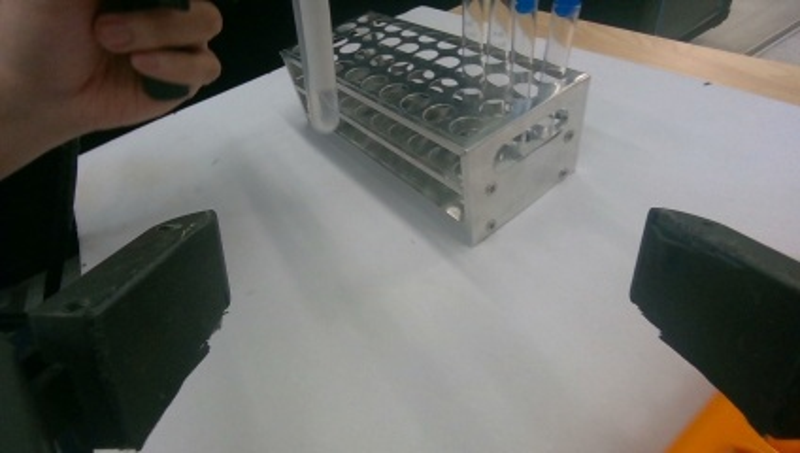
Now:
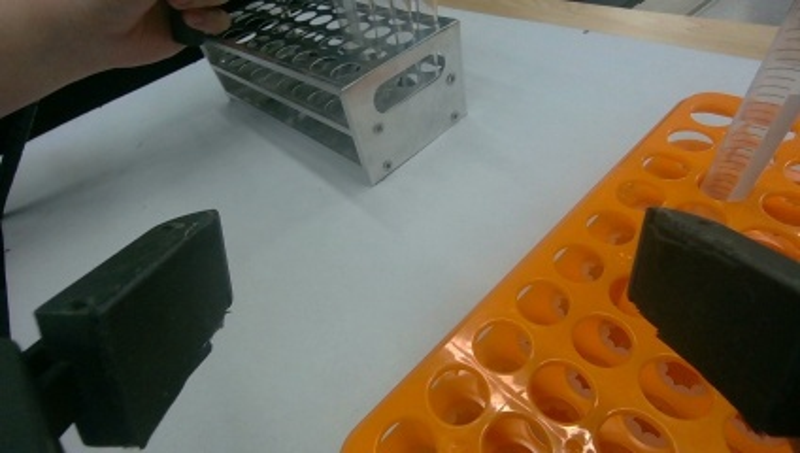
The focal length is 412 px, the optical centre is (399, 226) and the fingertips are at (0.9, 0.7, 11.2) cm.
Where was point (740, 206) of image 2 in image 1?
out of view
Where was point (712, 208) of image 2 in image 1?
out of view
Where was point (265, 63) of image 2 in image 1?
[367, 101]
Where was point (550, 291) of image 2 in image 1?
out of view
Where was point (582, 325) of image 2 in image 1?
out of view
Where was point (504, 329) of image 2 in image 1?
out of view
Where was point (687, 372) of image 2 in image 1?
out of view
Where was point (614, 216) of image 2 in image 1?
out of view
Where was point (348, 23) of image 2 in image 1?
[458, 63]
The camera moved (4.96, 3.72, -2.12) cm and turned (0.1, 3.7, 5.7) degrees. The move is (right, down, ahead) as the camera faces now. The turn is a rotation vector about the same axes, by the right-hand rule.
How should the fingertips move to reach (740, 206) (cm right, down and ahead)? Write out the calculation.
Match in image 1: out of view, so can't triangulate
Depth ≈ 15.5 cm
Right of the camera ≈ 13.0 cm
Down from the camera ≈ -0.7 cm
Offset = (right, down, depth) - fingertips = (13.0, -0.7, 15.5) - (0.9, 0.7, 11.2) = (12.1, -1.4, 4.3) cm
Between the fingers? no
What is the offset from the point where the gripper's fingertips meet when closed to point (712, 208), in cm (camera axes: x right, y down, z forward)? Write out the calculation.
Match in image 1: out of view, so can't triangulate
Depth ≈ 15.8 cm
Right of the camera ≈ 12.2 cm
Down from the camera ≈ -0.7 cm
Offset = (right, down, depth) - fingertips = (12.2, -0.7, 15.8) - (0.9, 0.7, 11.2) = (11.3, -1.4, 4.6) cm
Between the fingers? no
